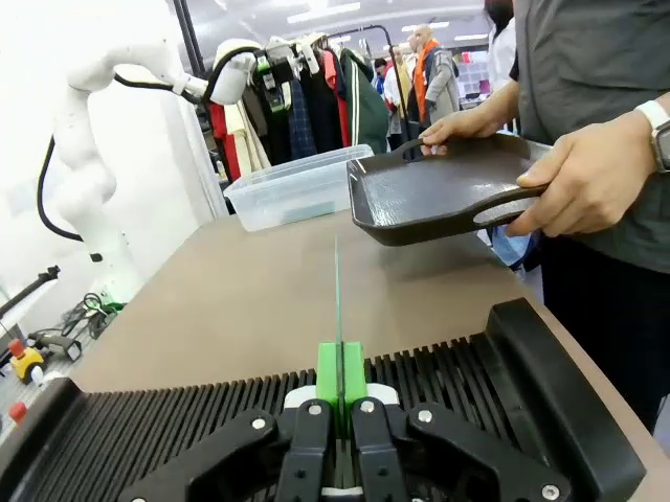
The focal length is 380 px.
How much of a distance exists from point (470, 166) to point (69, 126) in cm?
91.3

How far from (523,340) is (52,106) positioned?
3.474 ft

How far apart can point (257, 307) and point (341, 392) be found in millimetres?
354

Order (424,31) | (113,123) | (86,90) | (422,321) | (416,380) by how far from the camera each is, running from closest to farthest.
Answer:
(416,380)
(422,321)
(86,90)
(113,123)
(424,31)

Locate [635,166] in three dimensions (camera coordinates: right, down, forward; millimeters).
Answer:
(266, -82, 252)

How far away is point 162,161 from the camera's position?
1.82 m

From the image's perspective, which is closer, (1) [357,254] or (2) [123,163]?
(1) [357,254]

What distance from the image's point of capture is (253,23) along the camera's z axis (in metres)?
4.28

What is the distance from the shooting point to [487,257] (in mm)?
441

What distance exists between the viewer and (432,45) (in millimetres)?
2845

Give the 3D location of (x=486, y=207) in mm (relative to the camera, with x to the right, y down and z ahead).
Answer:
(129, -44, 306)

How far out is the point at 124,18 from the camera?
4.972 feet

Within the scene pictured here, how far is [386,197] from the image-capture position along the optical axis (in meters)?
0.50

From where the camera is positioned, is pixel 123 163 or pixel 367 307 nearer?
pixel 367 307

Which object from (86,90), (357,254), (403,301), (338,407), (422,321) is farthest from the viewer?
(86,90)

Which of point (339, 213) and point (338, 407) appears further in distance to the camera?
point (339, 213)

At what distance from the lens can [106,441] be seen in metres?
0.26

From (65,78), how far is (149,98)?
111.4cm

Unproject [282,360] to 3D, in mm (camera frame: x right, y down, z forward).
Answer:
(-52, 98, 355)

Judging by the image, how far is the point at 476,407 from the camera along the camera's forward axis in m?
0.23

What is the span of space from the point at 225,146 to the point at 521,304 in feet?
6.66

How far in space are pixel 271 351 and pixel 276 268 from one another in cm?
23.0

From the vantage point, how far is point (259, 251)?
0.68 metres
